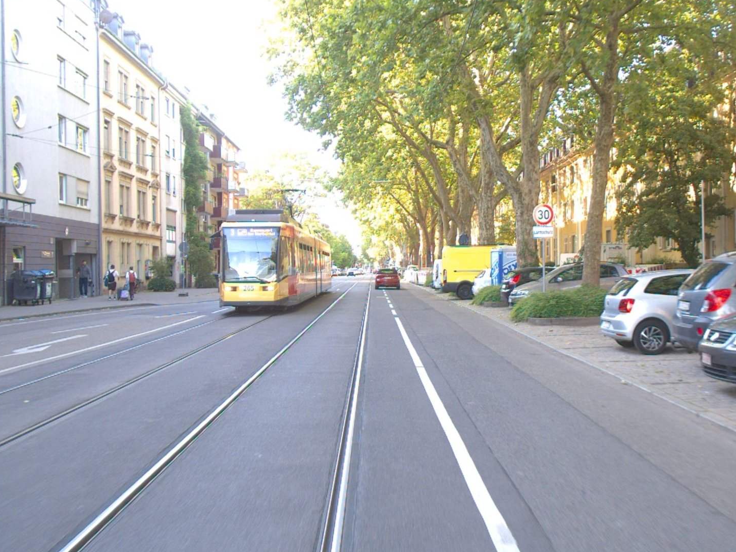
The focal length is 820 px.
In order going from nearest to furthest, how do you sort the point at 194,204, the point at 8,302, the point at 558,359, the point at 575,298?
the point at 558,359 < the point at 575,298 < the point at 8,302 < the point at 194,204

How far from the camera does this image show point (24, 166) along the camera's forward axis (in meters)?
36.8

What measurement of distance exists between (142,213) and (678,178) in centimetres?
3436

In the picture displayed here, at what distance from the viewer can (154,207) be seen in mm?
59219

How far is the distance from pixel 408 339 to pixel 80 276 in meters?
31.4

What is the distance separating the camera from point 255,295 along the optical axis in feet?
88.8

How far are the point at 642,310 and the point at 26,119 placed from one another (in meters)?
30.8

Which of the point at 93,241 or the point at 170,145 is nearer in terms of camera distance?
the point at 93,241

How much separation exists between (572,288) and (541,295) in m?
4.04

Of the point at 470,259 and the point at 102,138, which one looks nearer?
the point at 470,259

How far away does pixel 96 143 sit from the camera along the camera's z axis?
1823 inches

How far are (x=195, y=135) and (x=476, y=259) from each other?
36.7 m

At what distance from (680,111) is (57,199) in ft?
96.6

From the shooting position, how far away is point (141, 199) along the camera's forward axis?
5563cm

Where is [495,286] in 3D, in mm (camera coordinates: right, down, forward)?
(5089, 384, 32747)

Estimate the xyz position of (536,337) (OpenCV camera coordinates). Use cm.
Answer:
(387, 134, 1878)

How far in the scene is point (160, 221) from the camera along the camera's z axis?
60058 mm

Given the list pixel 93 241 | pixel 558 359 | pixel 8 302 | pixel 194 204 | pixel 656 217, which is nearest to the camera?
pixel 558 359

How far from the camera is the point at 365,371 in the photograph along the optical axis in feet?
39.8

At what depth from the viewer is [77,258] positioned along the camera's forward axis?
46437 millimetres

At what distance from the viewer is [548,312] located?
22.0 meters

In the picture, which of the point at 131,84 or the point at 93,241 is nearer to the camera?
the point at 93,241

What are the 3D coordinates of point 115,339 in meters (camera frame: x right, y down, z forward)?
(-5.79, 1.39, 19.20)
